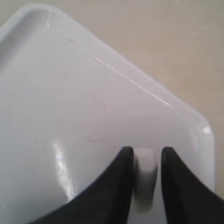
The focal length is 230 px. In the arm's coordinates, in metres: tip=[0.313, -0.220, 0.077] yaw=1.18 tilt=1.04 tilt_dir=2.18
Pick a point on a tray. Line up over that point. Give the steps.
Tray: pixel (67, 93)
Spot straight below the gripper: (75, 178)
Offset right in the image ≈ -0.016 m
Offset up in the image ≈ 0.069 m
Image right, in the arm's axes = (cos(yaw), sin(yaw)) = (cos(1.18), sin(1.18)) = (0.381, 0.925)
Image up, in the arm's axes = (-sin(yaw), cos(yaw)) = (-0.925, 0.381)
Move = offset right × image right + offset up × image up = -0.016 × (0.381, 0.925) + 0.069 × (-0.925, 0.381) = (-0.070, 0.011) m
Goal = tip + move = (0.313, -0.220) + (-0.070, 0.011) = (0.243, -0.209) m
Distance to move = √((-0.070)² + 0.011²) = 0.071 m
Already lined up (within 0.02 m)? 0.071 ≥ 0.02, so no
